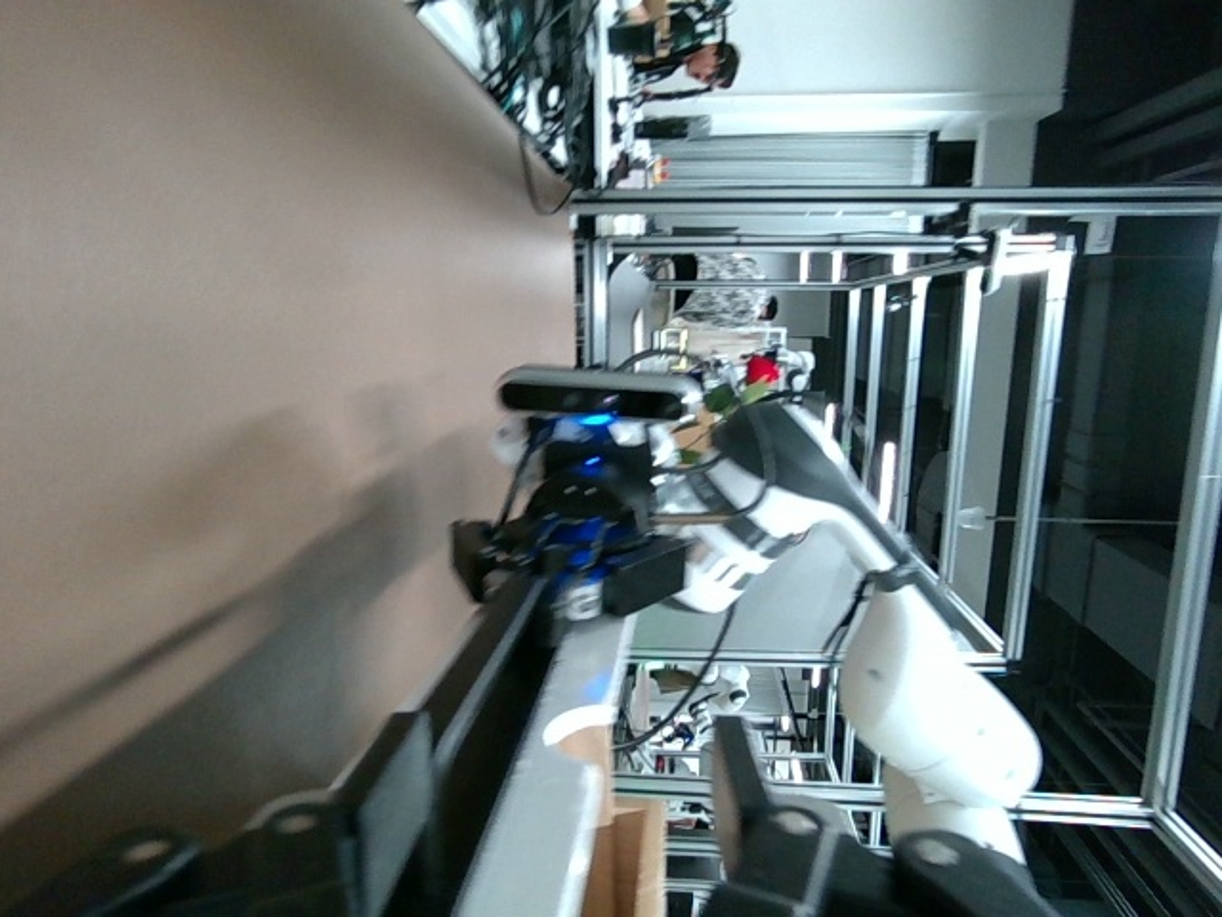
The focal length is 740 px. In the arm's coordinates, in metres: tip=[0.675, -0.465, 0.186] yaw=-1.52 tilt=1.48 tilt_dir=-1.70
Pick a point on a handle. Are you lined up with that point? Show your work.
Handle: at (487, 698)
Spot straight below the gripper: left of the image
Gap right in the image ≈ 0.047 m
Gap up in the image ≈ -0.018 m
Image right, in the arm's axes = (cos(yaw), sin(yaw)) = (cos(-1.52), sin(-1.52)) = (0.051, -0.999)
Image up, in the arm's axes = (-sin(yaw), cos(yaw)) = (0.999, 0.051)
Move = gap right · image right + gap up · image up = 0.047 · (0.051, -0.999) + (-0.018) · (0.999, 0.051) = (-0.016, -0.048) m
New position = tip + move = (0.675, -0.465) + (-0.016, -0.048) = (0.659, -0.513) m
Length of the move = √((-0.016)² + (-0.048)²) = 0.051 m
Lined up (within 0.02 m)? 0.051 ≥ 0.02, so no
